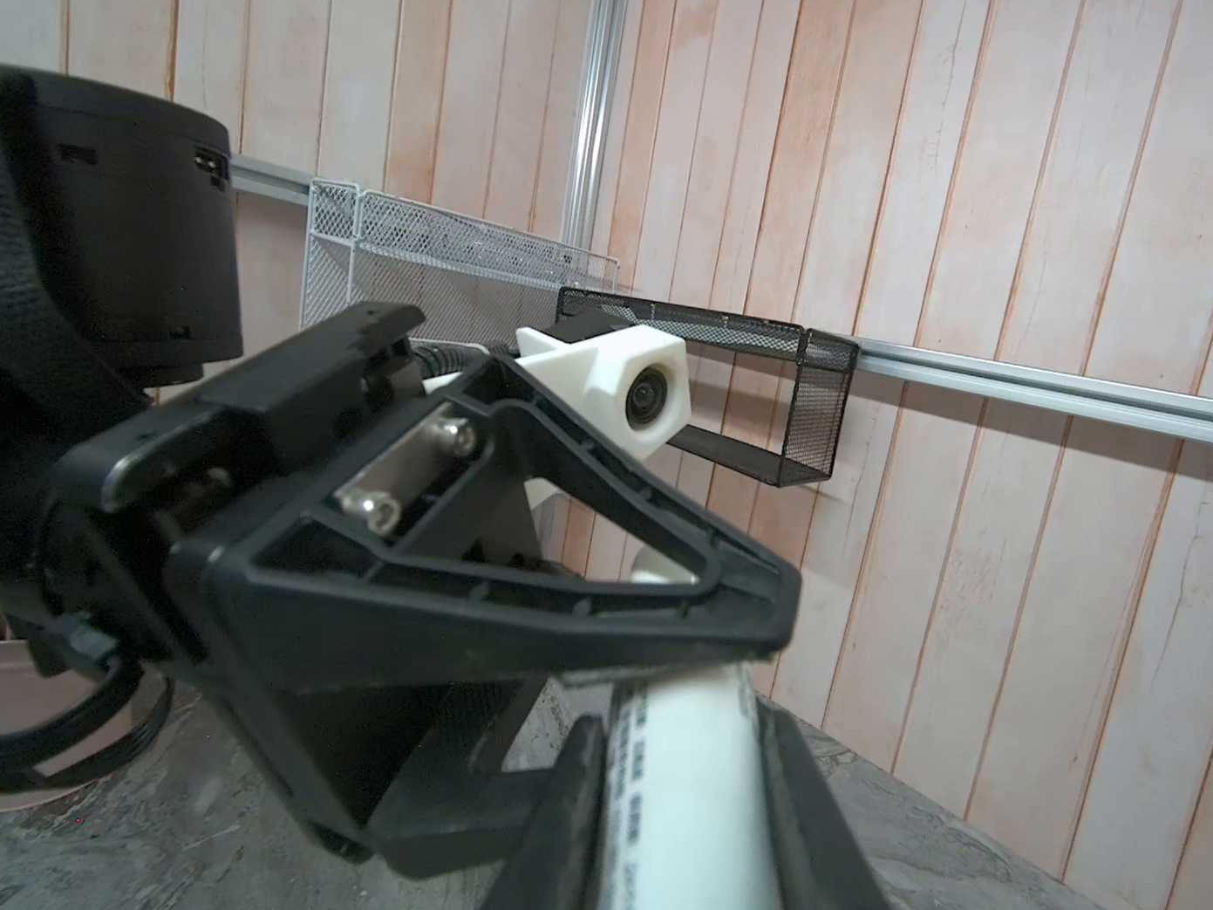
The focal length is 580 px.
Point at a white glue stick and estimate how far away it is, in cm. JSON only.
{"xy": [686, 878], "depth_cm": 6.2}
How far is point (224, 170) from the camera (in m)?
0.154
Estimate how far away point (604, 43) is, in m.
0.833
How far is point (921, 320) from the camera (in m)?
0.588
